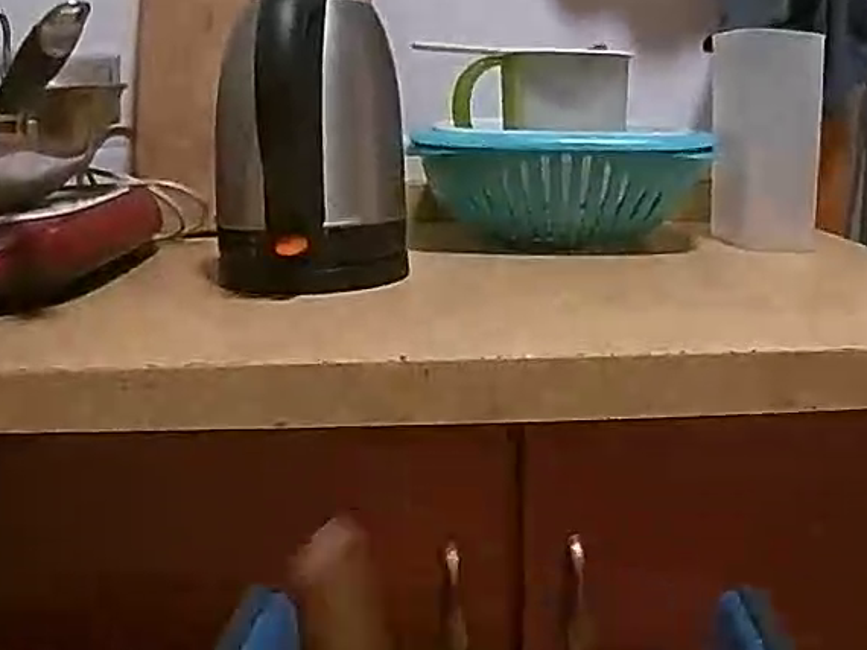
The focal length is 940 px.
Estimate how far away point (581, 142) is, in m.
0.763
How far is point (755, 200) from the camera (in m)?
0.869
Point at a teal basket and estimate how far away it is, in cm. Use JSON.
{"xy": [536, 191], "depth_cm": 79.7}
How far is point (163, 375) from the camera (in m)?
0.492
